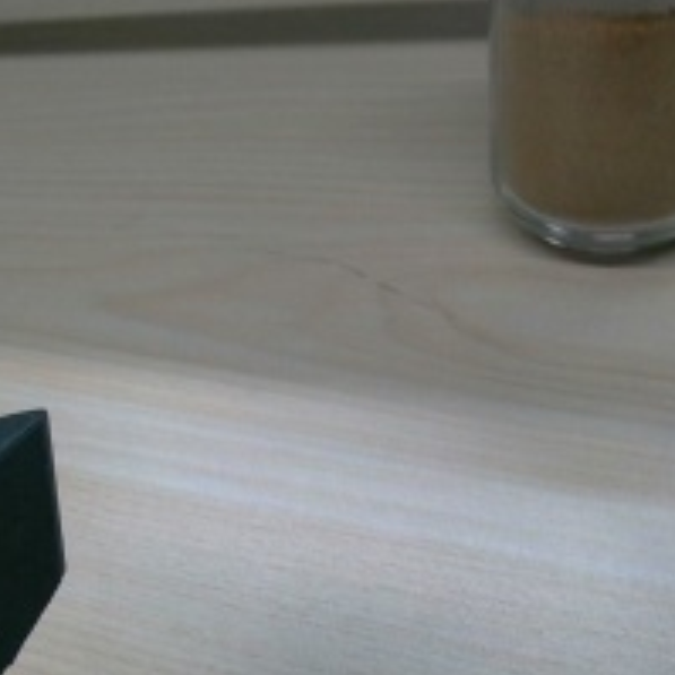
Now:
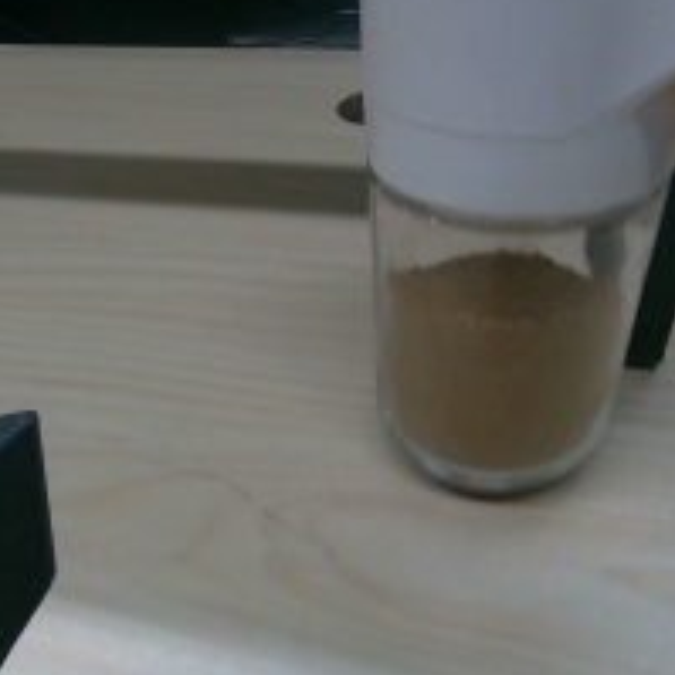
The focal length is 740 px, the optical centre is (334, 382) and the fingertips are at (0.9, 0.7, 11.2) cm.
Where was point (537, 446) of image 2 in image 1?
[662, 193]
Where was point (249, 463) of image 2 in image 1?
[363, 247]
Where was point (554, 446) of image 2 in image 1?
out of view
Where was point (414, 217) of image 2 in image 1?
out of view
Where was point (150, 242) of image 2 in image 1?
[248, 80]
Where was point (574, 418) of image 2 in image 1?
out of view
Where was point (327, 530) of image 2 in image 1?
[445, 297]
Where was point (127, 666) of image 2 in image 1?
[255, 412]
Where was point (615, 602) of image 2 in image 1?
out of view
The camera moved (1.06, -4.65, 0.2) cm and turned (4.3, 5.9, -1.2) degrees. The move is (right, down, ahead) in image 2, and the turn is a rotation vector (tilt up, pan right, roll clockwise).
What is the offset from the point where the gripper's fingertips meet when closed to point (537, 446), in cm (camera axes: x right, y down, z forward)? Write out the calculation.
Same point in image 1: (662, 193)
Lens distortion: small
With the camera's turn undone = (662, 193) rotated by (-4.3, -5.9, 1.2) degrees = (573, 263)
Parallax in y = 263 − 446 = -183 px
Pixels from centre = 263 − 382 = -119 px
Depth = (focal length × move down − pixels from centre × move ahead) ÷ parallax = (740 × (-4.65) − (-119) × 0.2) ÷ (-183) = (-3441 − (-23.8)) ÷ (-183) = -3417.2 ÷ (-183) = 18.7 cm
Right of the camera = (x − centre x) × depth ÷ focal length = (537 − 334) × 18.7 ÷ 740 = 5.1 cm
Down from the camera = (y − centre y) × depth ÷ focal length = (446 − 382) × 18.7 ÷ 740 = 1.6 cm
From the fingertips = (right, down, depth) − fingertips = (5.1, 1.6, 18.7) − (0.9, 0.7, 11.2) = (4.2, 0.9, 7.5) cm
Between the fingers? no
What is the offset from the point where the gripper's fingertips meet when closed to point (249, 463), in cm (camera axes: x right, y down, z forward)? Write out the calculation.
Same point in image 1: (363, 247)
Lens distortion: small
With the camera's turn undone = (363, 247) rotated by (-4.3, -5.9, 1.2) degrees = (289, 303)
Parallax in y = 303 − 463 = -160 px
Pixels from centre = 303 − 382 = -79 px
Depth = (focal length × move down − pixels from centre × move ahead) ÷ parallax = (740 × (-4.65) − (-79) × 0.2) ÷ (-160) = (-3441 − (-15.8)) ÷ (-160) = -3425.2 ÷ (-160) = 21.4 cm
Right of the camera = (x − centre x) × depth ÷ focal length = (249 − 334) × 21.4 ÷ 740 = -2.5 cm
Down from the camera = (y − centre y) × depth ÷ focal length = (463 − 382) × 21.4 ÷ 740 = 2.3 cm
From the fingertips = (right, down, depth) − fingertips = (-2.5, 2.3, 21.4) − (0.9, 0.7, 11.2) = (-3.4, 1.6, 10.2) cm
Between the fingers? no
